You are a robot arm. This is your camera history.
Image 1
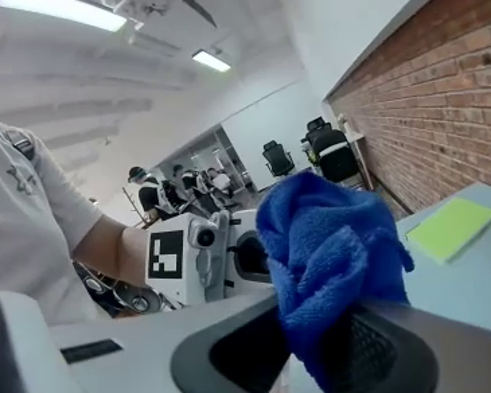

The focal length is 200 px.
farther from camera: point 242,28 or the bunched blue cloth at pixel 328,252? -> Point 242,28
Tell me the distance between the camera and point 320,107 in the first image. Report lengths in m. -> 4.29 m
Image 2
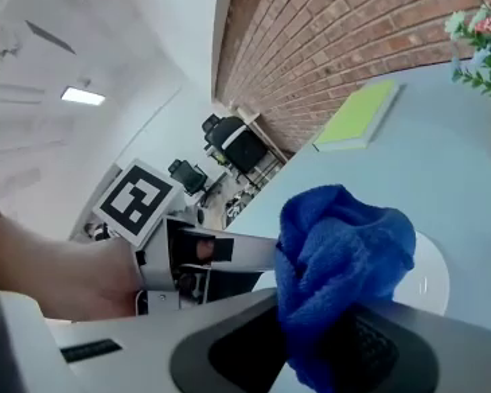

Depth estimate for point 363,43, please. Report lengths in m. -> 0.49 m
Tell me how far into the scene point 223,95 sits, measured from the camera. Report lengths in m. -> 3.34 m
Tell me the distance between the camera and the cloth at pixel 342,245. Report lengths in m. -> 0.08 m
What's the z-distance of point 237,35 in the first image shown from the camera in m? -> 3.22 m
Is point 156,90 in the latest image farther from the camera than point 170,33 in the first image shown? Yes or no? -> Yes
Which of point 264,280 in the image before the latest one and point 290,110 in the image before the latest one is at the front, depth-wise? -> Point 264,280 in the image before the latest one
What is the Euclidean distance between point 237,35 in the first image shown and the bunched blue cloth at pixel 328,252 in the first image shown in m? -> 4.30 m
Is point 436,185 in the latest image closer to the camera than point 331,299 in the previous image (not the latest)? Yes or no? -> No
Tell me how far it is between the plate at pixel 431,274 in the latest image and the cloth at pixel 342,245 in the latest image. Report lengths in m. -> 0.16 m
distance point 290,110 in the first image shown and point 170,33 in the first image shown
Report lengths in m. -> 3.26 m
